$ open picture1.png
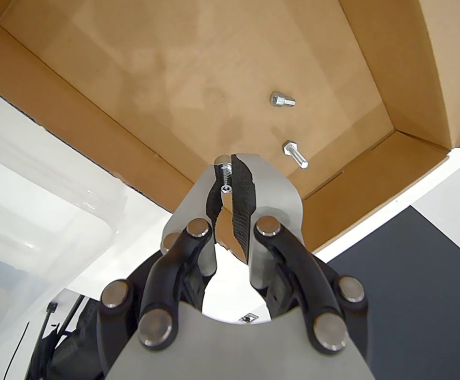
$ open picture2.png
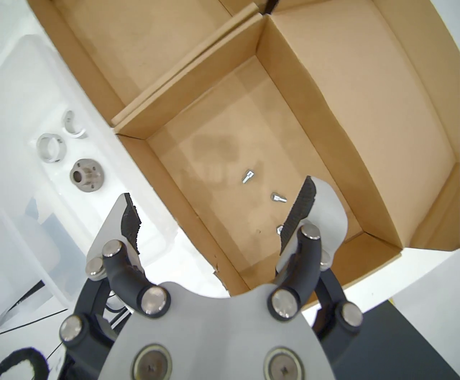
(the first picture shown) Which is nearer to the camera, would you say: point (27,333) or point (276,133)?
point (276,133)
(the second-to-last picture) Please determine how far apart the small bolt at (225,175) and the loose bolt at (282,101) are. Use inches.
4.3
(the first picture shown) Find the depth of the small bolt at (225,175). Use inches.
5.1
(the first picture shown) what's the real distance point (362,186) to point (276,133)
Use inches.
4.2
